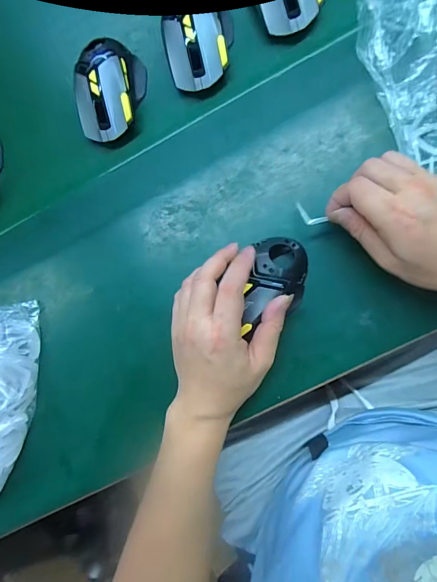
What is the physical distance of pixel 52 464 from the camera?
0.39m

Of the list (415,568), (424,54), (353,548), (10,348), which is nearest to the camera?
(415,568)

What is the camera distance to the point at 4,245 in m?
0.40

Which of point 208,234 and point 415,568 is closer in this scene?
point 415,568

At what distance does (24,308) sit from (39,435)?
0.457 ft

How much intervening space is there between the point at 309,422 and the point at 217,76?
41.2 cm

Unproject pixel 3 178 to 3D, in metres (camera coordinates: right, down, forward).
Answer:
(-0.250, -0.132, 0.420)

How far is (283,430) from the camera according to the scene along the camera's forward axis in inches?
17.94

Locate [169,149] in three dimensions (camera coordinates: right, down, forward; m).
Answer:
(-0.053, -0.153, 0.389)

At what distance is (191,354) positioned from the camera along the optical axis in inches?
12.52

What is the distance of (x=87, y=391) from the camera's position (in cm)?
39.1

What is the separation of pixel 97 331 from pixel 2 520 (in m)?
0.23

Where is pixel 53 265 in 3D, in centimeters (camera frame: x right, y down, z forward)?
(-18.2, -2.8, 39.9)

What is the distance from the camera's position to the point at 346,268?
0.36 metres

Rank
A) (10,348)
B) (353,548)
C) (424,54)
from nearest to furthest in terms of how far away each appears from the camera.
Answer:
1. (353,548)
2. (424,54)
3. (10,348)

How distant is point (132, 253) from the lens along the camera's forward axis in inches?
15.34

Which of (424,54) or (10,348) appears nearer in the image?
(424,54)

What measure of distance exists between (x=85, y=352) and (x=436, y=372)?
39.9 cm

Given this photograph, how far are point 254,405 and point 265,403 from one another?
1.1cm

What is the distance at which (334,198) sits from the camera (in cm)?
31.9

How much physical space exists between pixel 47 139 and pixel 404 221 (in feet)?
1.27

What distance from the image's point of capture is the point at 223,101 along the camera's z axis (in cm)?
38.8

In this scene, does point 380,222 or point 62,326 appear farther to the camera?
point 62,326
